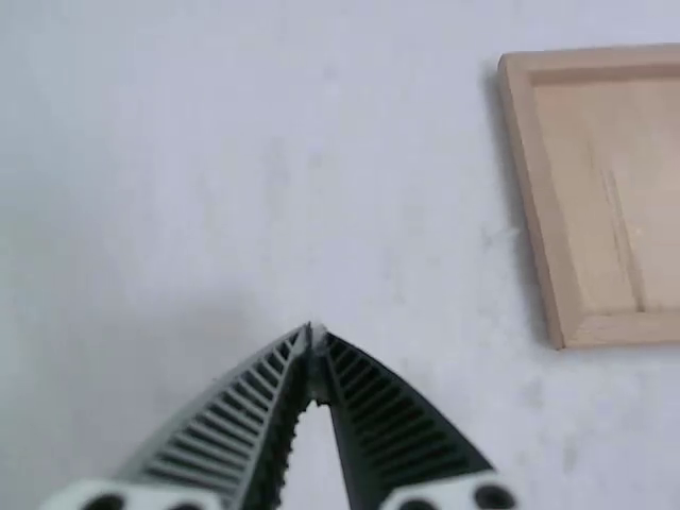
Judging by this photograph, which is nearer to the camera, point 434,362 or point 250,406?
point 250,406

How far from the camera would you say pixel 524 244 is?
0.167 meters

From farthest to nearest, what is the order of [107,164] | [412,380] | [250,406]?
[107,164], [412,380], [250,406]

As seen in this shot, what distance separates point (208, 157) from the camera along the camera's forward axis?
18.2cm

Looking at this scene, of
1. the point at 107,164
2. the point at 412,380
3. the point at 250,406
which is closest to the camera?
the point at 250,406

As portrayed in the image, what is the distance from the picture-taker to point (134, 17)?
201 mm

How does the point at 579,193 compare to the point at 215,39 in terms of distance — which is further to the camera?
the point at 215,39

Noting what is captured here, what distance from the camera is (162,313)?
0.545 feet

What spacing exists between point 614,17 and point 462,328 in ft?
0.464

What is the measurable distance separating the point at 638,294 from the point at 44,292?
0.665 ft

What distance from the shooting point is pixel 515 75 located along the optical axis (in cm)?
17.6

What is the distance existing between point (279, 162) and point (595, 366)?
12.9 cm

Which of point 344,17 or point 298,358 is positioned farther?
point 344,17

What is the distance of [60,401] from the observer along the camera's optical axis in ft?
0.525

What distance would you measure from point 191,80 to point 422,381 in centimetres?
14.4

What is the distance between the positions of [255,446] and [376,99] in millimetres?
139

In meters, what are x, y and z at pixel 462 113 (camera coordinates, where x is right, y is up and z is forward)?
(0.047, 0.054, 0.182)

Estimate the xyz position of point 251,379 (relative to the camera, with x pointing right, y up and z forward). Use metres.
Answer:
(-0.019, -0.027, 0.105)

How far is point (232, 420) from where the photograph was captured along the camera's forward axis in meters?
0.093

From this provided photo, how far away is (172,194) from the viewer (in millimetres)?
178

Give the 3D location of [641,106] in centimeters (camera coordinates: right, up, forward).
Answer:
(11.2, 5.5, 17.8)

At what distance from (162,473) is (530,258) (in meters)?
0.133

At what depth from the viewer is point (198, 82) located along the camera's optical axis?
191 mm
